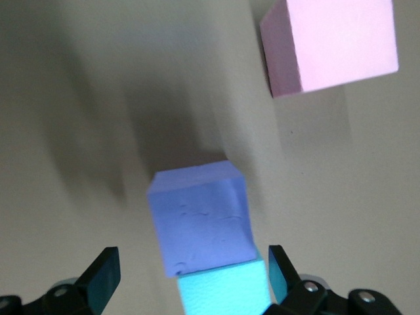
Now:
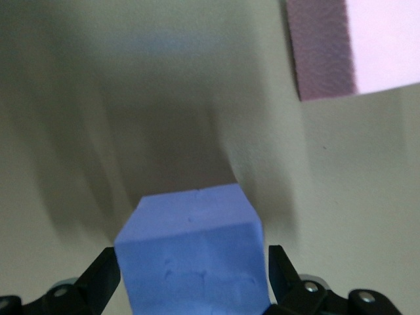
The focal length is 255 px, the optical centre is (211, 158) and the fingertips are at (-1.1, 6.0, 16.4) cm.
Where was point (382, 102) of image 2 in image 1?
[331, 96]
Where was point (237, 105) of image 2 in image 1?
[226, 100]
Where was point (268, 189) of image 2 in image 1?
[250, 164]
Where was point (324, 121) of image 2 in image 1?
[290, 112]
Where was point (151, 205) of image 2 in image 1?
[166, 175]
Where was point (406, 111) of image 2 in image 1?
[349, 103]
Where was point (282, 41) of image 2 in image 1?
[258, 54]
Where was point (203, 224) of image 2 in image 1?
[206, 181]
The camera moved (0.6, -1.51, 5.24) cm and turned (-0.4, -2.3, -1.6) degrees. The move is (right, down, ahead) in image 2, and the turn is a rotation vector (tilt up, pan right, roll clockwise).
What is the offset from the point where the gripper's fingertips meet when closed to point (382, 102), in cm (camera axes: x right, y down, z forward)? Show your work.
Match in image 1: (331, 96)
Lens distortion: small
Corrected for the turn = (331, 96) rotated by (0.4, 2.3, 1.6) degrees = (346, 96)
Parallax in x = 346 - 382 = -36 px
Pixels from centre = 346 - 211 = 135 px
Depth = (focal length × move right - pixels from centre × move ahead) / parallax = (255 × 0.6 - 135 × 5.24) / (-36) = (153 - 707.4) / (-36) = -554.4 / (-36) = 15.4 cm
Right of the camera = (x - centre x) × depth / focal length = (382 - 211) × 15.4 / 255 = 10.3 cm
Down from the camera = (y - centre y) × depth / focal length = (102 - 158) × 15.4 / 255 = -3.4 cm
From the fingertips = (right, down, depth) - fingertips = (10.3, -3.4, 15.4) - (-1.1, 6.0, 16.4) = (11.4, -9.4, -1.0) cm
Would closing now pinch that exact spot? no
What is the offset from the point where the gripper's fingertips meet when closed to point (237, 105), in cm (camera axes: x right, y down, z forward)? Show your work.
Match in image 1: (226, 100)
Lens distortion: small
Corrected for the turn = (226, 100) rotated by (0.4, 2.3, 1.6) degrees = (238, 99)
Parallax in y = 99 - 105 = -6 px, too small to triangulate
Depth ≈ 15.3 cm
Right of the camera = (x - centre x) × depth / focal length = (237 - 211) × 15.3 / 255 = 1.6 cm
Down from the camera = (y - centre y) × depth / focal length = (105 - 158) × 15.3 / 255 = -3.2 cm
From the fingertips = (right, down, depth) - fingertips = (1.6, -3.2, 15.3) - (-1.1, 6.0, 16.4) = (2.7, -9.2, -1.1) cm
Would closing now pinch that exact spot? no
